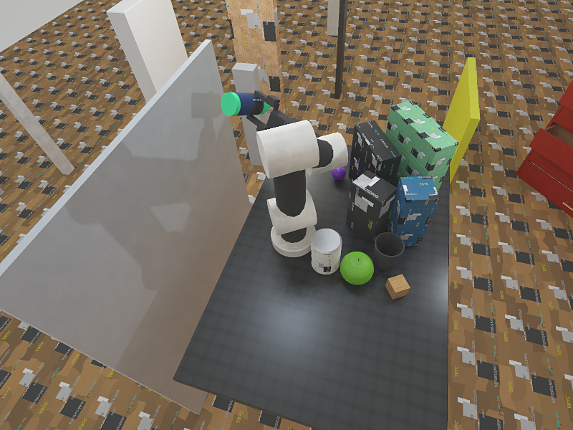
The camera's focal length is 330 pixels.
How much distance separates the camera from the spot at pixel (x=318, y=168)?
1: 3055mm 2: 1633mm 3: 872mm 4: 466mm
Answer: 3: 872mm
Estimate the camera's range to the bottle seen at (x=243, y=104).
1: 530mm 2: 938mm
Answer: 2: 938mm
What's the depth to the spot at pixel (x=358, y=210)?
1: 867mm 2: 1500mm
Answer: 1: 867mm
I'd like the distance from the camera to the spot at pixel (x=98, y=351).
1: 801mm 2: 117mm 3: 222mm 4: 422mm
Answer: 1: 801mm
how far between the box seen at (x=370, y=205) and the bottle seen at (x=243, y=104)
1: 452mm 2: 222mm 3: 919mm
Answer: 1: 452mm
